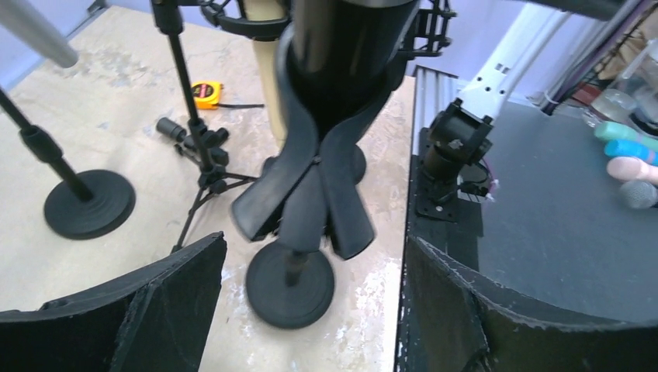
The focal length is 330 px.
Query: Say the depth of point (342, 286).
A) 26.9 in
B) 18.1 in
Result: B
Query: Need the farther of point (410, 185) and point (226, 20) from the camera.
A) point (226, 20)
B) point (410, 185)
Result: B
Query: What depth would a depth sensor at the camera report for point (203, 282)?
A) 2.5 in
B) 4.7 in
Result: B
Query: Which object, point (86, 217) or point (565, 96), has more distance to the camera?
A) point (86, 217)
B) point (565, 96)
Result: B
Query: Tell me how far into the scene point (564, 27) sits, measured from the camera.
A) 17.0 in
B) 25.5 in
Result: B
